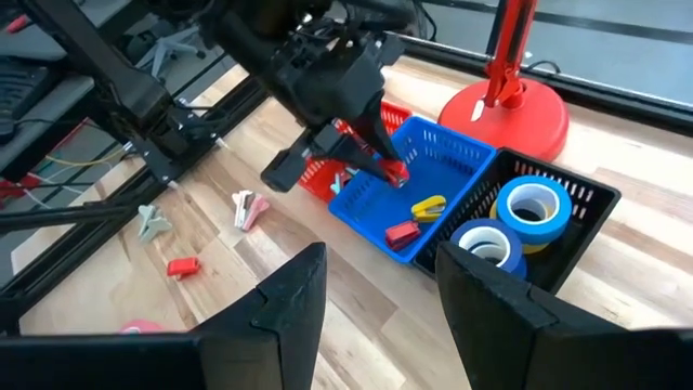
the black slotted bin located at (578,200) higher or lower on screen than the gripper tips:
higher
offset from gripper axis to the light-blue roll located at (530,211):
15.8 centimeters right; 7.8 centimeters down
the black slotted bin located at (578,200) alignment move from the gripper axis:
19.9 centimeters right; 6.5 centimeters down
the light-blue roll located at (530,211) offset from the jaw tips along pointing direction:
21.3 centimeters
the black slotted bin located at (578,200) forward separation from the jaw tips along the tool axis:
20.7 centimeters
